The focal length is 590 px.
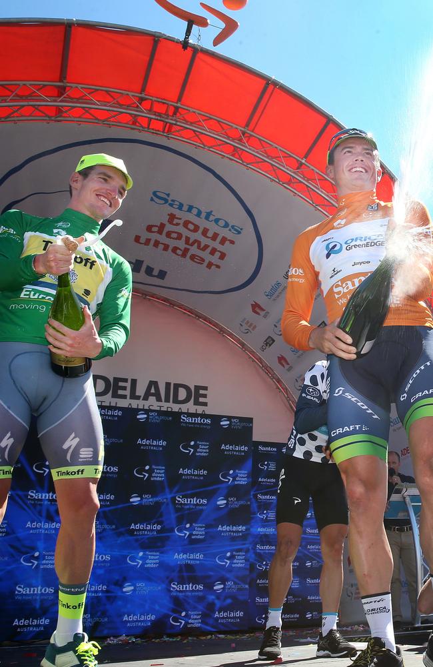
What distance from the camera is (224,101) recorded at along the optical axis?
18.3ft

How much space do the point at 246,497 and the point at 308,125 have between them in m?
4.14

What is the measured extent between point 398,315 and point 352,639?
4076 millimetres

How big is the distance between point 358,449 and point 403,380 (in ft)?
1.02

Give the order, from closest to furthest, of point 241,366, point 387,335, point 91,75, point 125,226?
point 387,335 → point 91,75 → point 125,226 → point 241,366

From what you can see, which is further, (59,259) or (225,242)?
(225,242)

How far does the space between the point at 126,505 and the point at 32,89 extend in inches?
164

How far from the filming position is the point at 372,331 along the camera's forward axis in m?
2.14

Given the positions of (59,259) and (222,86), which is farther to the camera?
(222,86)

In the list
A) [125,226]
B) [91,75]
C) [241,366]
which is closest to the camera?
[91,75]

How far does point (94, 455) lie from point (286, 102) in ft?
14.4

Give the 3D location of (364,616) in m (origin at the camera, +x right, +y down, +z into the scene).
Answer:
(1.76, 3.38, 7.05)

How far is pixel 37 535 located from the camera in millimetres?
5777

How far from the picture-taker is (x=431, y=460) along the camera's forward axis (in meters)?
1.96

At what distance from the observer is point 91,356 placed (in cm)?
235

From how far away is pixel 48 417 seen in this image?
238cm

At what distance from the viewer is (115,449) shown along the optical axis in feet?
21.1

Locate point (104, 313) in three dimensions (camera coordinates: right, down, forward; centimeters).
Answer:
(-52, -9, 273)

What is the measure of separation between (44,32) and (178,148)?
153 centimetres

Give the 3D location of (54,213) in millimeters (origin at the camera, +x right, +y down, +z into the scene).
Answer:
(-1658, -1229, 6035)

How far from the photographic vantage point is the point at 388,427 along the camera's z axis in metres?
2.16

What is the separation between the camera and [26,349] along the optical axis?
2406mm

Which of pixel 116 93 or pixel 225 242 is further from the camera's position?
pixel 225 242
